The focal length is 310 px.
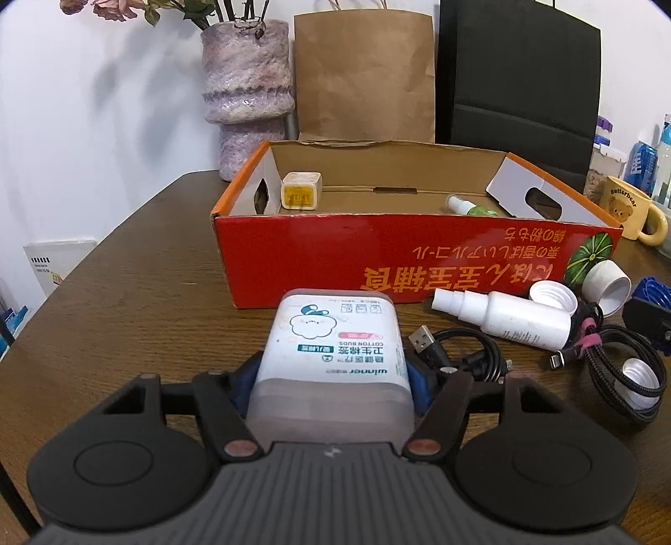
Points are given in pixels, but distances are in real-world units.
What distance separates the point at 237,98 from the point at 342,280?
0.307 meters

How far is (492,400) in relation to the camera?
0.085 metres

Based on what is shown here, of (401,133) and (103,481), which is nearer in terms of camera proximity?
(103,481)

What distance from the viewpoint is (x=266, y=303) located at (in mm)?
207

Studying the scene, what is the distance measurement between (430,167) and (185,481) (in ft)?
1.348

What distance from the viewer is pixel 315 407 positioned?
101 mm

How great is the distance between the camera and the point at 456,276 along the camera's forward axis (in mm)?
201

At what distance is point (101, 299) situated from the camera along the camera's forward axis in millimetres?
216

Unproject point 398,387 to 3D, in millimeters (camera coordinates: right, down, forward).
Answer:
(23, 39, 107)

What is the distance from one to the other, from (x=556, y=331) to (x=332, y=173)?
31.0 centimetres

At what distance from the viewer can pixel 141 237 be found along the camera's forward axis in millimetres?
302

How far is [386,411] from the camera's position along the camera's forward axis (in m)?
0.099

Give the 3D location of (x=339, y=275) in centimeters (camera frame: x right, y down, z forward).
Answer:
(0.3, -0.3, 19.4)

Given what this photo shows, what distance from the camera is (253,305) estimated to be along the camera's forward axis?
20.8 centimetres

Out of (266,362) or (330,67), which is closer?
(266,362)

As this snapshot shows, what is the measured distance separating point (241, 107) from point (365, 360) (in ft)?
1.213

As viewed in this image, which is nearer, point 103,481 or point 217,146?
point 103,481

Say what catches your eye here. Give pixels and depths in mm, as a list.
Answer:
- small spray bottle (466, 206): 302 mm
- brown wooden table (139, 310): 207 mm
- open red cardboard box (378, 252): 184 mm
- white cap (554, 296): 193 mm
- small cream cube (300, 190): 326 mm
- white cotton-bud box (331, 344): 125 mm
